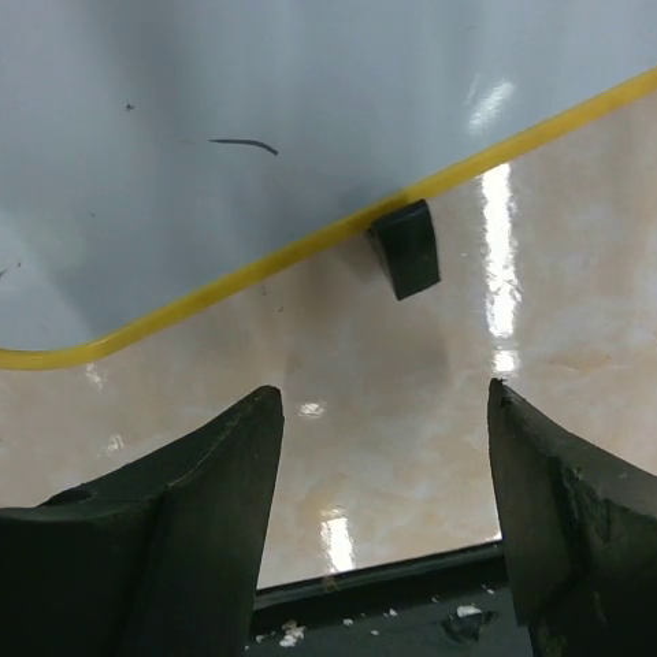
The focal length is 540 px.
Let me know the depth of the whiteboard located at (89, 205). Use inches. Round it. Spell it out.
six inches
How far must I translate sideways so my jaws align with the whiteboard located at (89, 205), in inches? Round it. Spell it out.
three inches to the left
